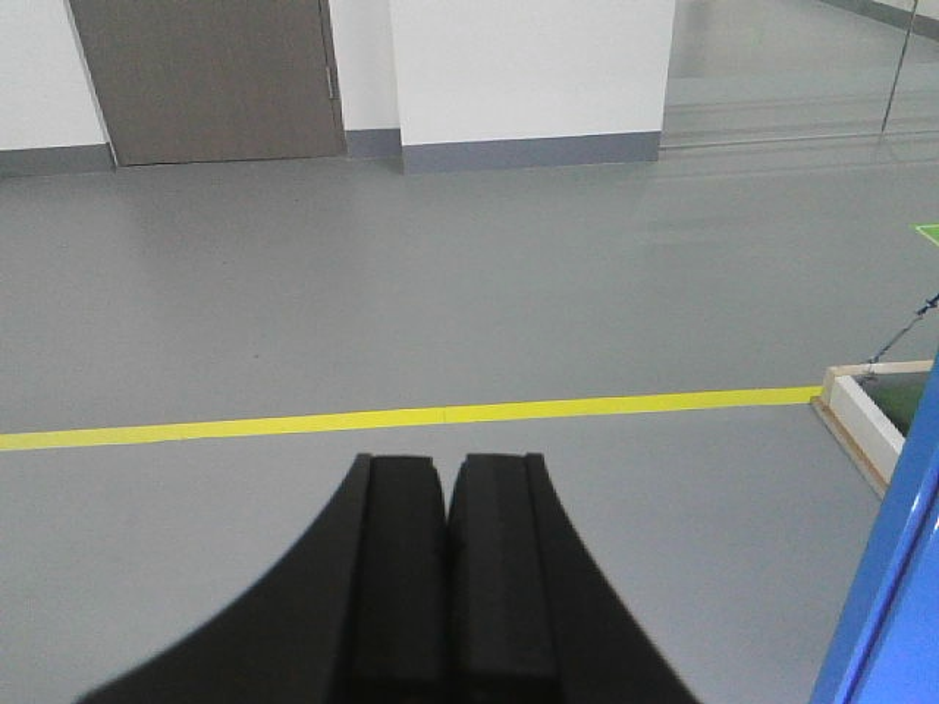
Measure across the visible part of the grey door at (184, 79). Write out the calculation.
True size ≈ 92.5 cm
Opposite edges: (95, 83), (336, 73)
Size in the image = √((336 - 95)² + (83 - 73)²) = 241 px
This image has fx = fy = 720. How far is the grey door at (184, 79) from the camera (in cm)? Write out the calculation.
Depth = focal length · true size / size in the image = 720 · 92.5 / 241 = 276.3 cm
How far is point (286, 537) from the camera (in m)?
1.26
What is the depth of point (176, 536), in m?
1.29
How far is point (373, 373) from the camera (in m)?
1.67
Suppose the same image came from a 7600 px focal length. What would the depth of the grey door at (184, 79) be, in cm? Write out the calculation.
Depth = focal length · true size / size in the image = 7600 · 92.5 / 241 = 2917.0 cm
